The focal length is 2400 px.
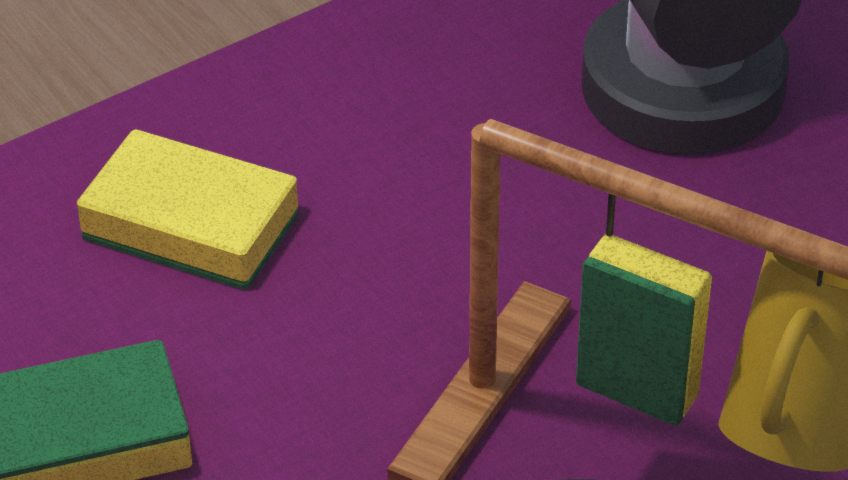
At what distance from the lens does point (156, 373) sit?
1300 millimetres

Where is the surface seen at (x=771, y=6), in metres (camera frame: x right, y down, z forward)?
(0.205, -0.138, 1.411)

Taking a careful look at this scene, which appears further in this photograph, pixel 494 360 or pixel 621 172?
pixel 494 360

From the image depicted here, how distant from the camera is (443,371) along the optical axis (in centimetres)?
134.2

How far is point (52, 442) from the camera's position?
4.152 feet

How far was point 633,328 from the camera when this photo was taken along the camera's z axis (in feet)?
3.919

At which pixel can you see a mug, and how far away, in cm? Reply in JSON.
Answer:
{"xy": [792, 370], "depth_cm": 112.6}

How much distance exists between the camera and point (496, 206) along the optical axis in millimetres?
1223

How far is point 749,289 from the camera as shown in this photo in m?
1.386

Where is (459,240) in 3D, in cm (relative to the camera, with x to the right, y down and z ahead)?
(2.1, 0.0, 141.7)

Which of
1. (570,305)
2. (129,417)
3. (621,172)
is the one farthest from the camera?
(570,305)

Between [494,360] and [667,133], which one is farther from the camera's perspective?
[667,133]

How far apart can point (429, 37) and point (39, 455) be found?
17.02 inches

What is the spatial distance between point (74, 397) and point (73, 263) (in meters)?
0.138

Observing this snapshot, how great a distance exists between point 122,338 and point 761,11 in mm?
419

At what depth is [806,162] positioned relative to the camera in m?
1.463

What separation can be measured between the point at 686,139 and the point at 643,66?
53 mm

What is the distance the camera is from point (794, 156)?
1.467m
